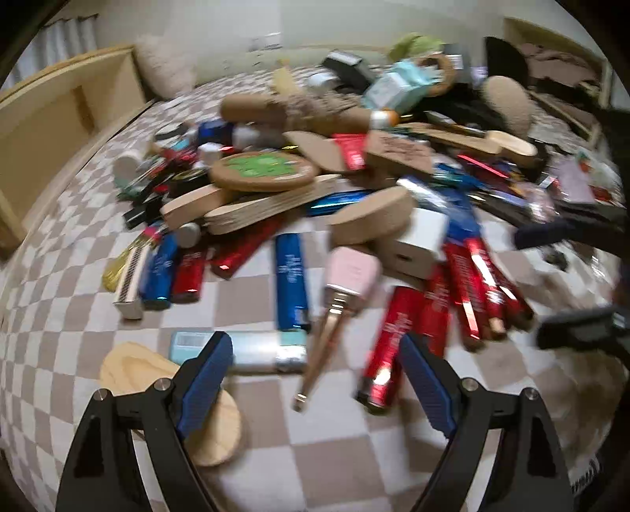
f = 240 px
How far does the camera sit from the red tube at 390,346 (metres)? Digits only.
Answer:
0.124
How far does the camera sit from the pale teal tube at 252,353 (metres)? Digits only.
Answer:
0.122
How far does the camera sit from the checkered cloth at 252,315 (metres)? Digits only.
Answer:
0.147
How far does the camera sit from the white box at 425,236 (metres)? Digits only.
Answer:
0.155
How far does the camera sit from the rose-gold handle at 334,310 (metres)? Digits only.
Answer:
0.137
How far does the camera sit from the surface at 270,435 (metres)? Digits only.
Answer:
0.099
